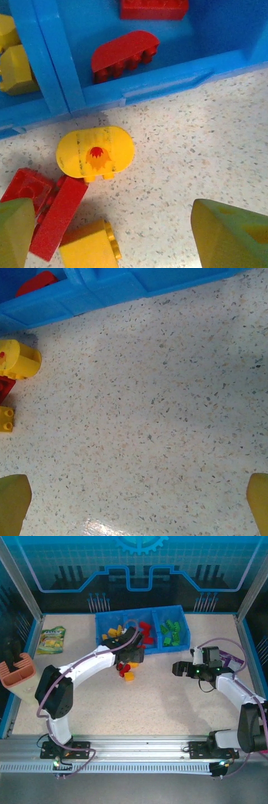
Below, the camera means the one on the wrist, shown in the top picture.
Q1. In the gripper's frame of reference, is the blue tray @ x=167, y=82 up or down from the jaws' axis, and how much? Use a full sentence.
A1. To line the gripper up with the blue tray @ x=167, y=82 in its own frame, it must move 2.7 centimetres up.

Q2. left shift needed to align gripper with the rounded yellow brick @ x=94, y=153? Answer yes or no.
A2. Yes

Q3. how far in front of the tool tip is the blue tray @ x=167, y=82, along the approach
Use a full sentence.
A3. Moving straight along its axis, the tool tip reaches the level of the blue tray @ x=167, y=82 after 9.8 centimetres.

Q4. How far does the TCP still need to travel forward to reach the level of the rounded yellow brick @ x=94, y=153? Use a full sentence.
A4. The approach depth from the fingertips to the rounded yellow brick @ x=94, y=153 is about 8.5 centimetres.

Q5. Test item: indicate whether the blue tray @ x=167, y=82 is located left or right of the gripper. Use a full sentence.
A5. Relative to my fingers, the blue tray @ x=167, y=82 is on my right.

